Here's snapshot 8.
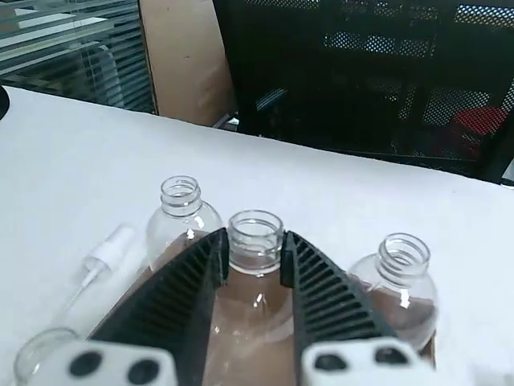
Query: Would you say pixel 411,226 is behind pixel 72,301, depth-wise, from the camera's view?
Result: Yes
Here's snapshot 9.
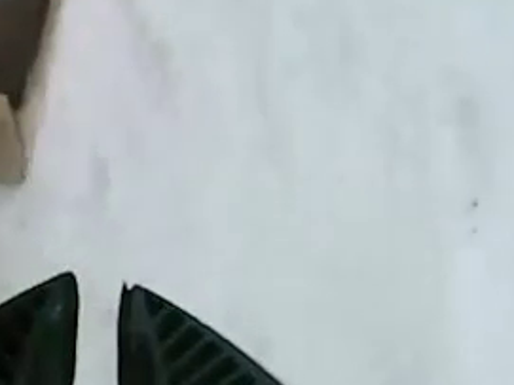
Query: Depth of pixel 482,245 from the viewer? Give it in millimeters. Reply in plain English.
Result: Maybe 245 mm.
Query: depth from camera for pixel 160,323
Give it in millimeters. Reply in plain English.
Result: Approximately 126 mm.
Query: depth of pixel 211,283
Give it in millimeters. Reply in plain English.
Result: Maybe 226 mm.
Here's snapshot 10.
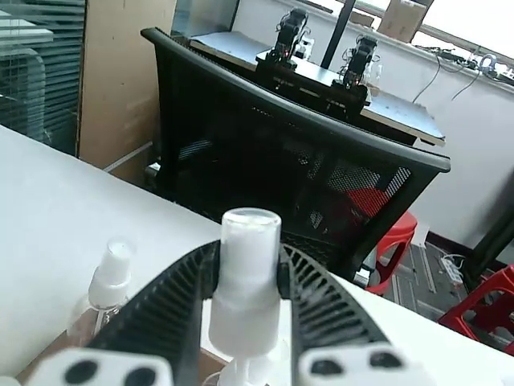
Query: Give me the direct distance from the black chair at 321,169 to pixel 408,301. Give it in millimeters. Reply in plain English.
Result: About 1346 mm apart.
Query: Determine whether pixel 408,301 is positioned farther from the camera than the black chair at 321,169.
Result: Yes
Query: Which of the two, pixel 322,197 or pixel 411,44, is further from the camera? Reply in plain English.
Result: I'd go with pixel 411,44.
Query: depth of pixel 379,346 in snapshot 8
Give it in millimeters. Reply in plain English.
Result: The camera is 77 mm from pixel 379,346 in snapshot 8.
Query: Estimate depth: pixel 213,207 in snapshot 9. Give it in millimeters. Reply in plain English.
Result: I'd estimate 230 mm.
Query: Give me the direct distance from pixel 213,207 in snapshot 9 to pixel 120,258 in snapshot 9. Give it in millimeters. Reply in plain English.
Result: roughly 29 mm
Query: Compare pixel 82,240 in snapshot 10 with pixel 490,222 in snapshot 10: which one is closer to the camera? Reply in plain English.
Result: pixel 82,240 in snapshot 10
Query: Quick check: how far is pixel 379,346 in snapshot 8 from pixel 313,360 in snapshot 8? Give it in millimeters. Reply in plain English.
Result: 15 mm
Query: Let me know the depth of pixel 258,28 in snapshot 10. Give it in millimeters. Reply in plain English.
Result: 2075 mm, roughly.
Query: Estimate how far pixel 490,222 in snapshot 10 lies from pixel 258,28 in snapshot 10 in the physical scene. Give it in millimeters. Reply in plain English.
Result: Straight line: 1742 mm.
